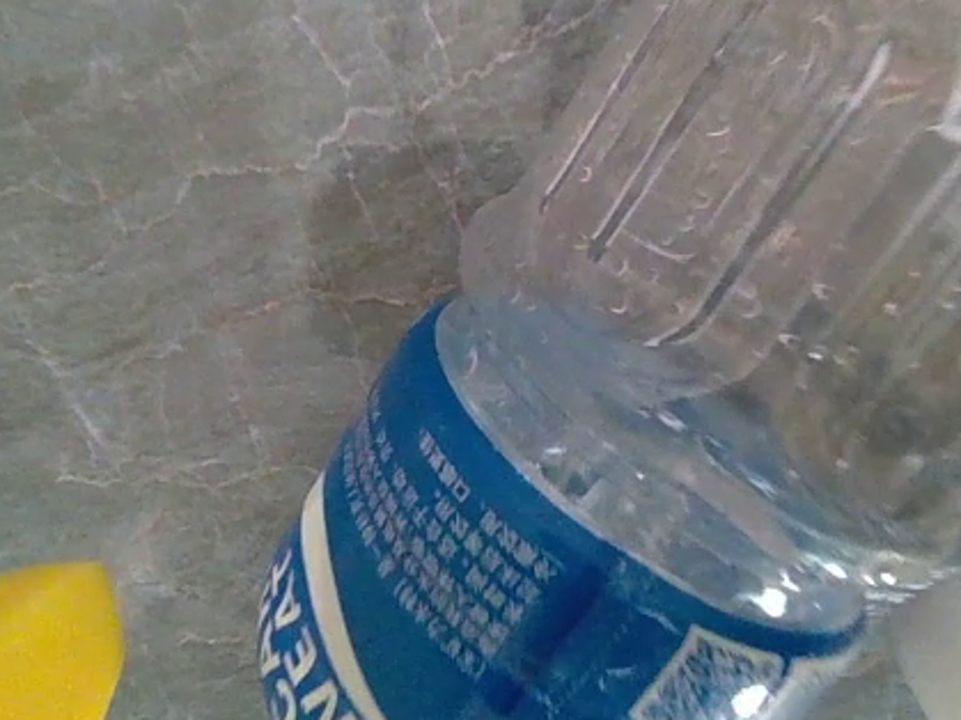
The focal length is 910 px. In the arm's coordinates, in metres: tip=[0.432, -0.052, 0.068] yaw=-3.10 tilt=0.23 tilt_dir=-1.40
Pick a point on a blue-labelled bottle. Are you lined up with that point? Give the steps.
Blue-labelled bottle: pixel (581, 567)
Where the gripper would land: (557, 581)
Gap right in the image ~ 0.002 m
Gap up in the image ~ 0.007 m
Image right, in the arm's axes = (cos(yaw), sin(yaw)) = (cos(-3.10), sin(-3.10)) = (-0.999, -0.042)
Image up, in the arm's axes = (-sin(yaw), cos(yaw)) = (0.042, -0.999)
Move = gap right * image right + gap up * image up = 0.002 * (-0.999, -0.042) + 0.007 * (0.042, -0.999) = (-0.002, -0.007) m
Goal = tip + move = (0.432, -0.052) + (-0.002, -0.007) = (0.430, -0.059) m
Distance to move = sqrt((-0.002)**2 + (-0.007)**2) = 0.007 m
Lined up (within 0.02 m)? 0.007 < 0.02, so yes
